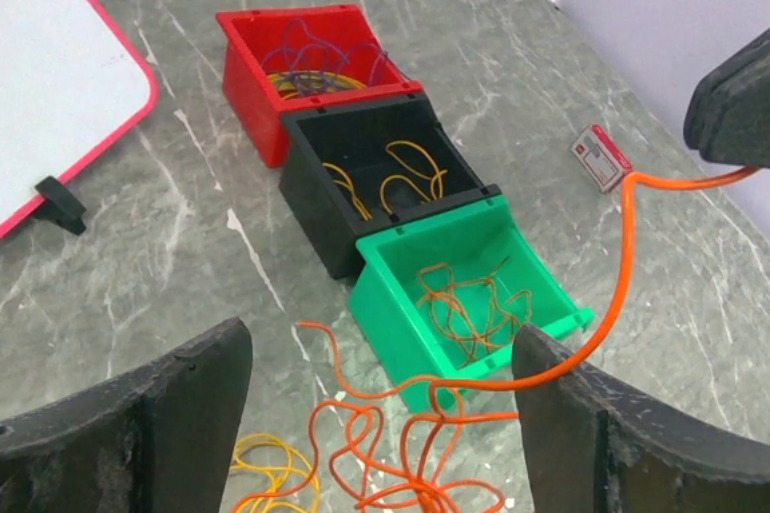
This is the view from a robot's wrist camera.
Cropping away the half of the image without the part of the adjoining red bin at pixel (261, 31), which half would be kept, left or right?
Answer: left
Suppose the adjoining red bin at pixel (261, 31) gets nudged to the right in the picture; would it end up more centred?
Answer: yes
